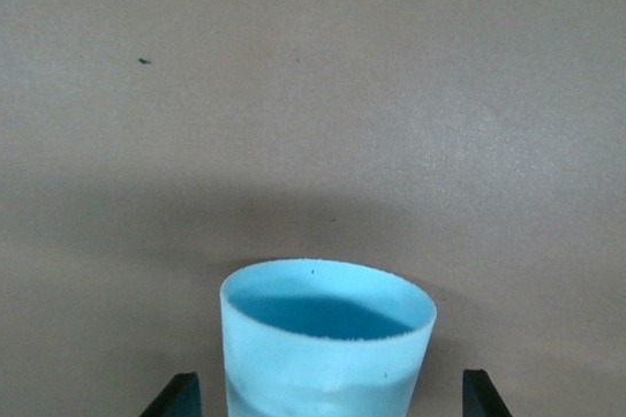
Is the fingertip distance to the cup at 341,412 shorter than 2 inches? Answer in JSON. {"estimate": true}
